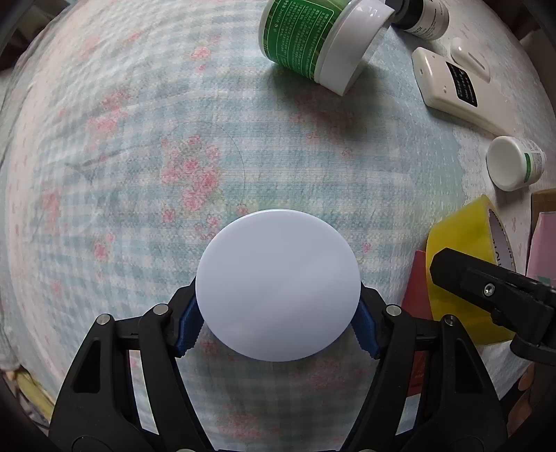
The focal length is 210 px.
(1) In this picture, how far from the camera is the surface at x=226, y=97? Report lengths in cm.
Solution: 11.7 cm
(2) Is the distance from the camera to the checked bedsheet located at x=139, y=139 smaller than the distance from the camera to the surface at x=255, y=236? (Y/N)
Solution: N
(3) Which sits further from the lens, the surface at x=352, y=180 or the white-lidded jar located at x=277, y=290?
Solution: The surface at x=352, y=180
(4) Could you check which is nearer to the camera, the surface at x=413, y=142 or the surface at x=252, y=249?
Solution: The surface at x=252, y=249
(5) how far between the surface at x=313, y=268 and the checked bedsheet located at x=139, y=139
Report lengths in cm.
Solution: 13.4 cm
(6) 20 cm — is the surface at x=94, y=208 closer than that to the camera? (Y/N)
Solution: Y
